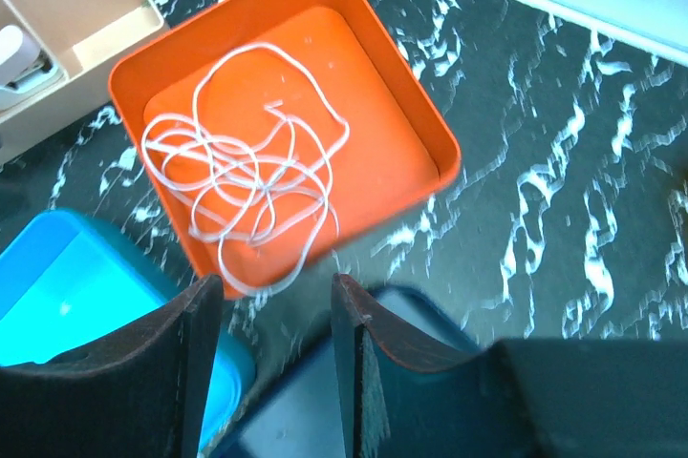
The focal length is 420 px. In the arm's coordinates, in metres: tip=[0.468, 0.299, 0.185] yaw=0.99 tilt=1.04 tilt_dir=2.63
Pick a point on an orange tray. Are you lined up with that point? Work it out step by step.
Orange tray: pixel (395, 164)
Spot straight below the gripper: (309, 293)
Error right in the image: about 0.067 m
Error up in the image: about 0.095 m
Image right, in the arm's axes = (cos(yaw), sin(yaw)) = (cos(0.99), sin(0.99)) = (0.549, 0.836)
Image up, in the arm's axes = (-sin(yaw), cos(yaw)) = (-0.836, 0.549)
Move = error right * image right + error up * image up = 0.067 * (0.549, 0.836) + 0.095 * (-0.836, 0.549) = (-0.043, 0.108) m
New position = tip + move = (0.468, 0.299) + (-0.043, 0.108) = (0.425, 0.407) m
Length of the move = sqrt((-0.043)^2 + 0.108^2) = 0.116 m
Lined up (within 0.02 m)? 0.116 >= 0.02, so no
